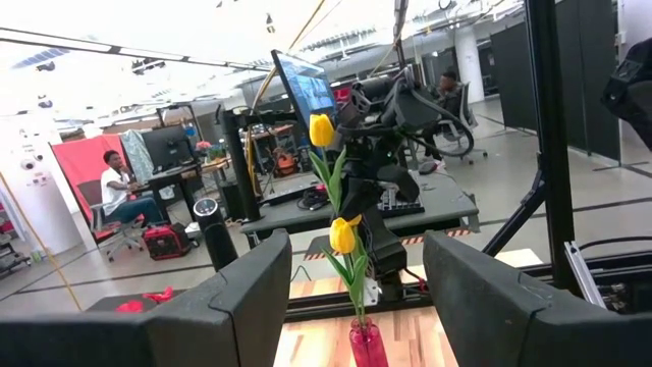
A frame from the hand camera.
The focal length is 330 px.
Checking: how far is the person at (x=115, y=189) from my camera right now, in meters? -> It's about 4.409 m away.
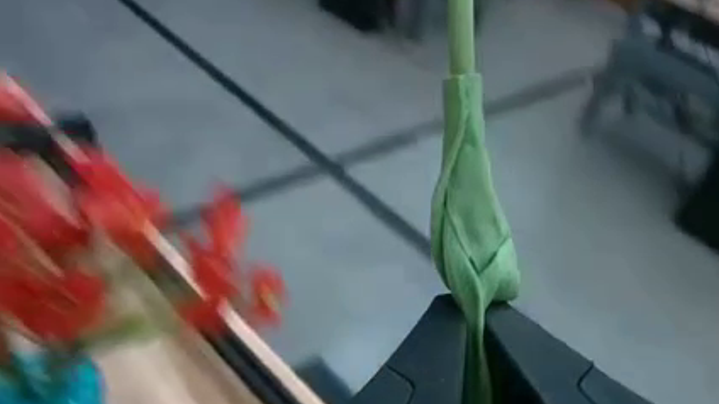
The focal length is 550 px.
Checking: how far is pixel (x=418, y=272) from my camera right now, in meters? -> It's about 1.848 m away.
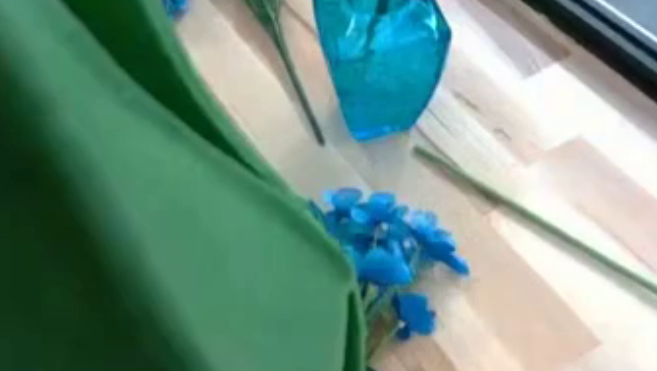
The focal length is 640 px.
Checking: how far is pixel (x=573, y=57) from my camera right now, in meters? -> It's about 0.472 m away.
